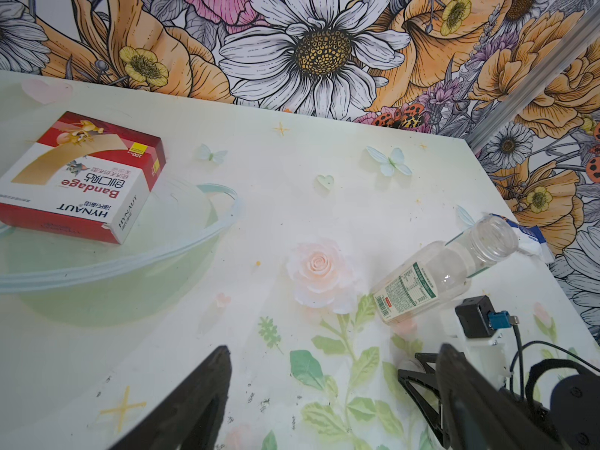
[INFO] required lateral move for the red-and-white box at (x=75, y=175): left
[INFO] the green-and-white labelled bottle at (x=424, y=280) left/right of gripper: right
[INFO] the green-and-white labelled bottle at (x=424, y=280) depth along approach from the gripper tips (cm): 16
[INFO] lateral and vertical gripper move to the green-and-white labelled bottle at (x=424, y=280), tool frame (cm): right: 10, then down: 10
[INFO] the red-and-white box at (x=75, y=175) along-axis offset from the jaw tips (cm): 20
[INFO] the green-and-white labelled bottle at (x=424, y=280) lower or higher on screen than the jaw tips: higher
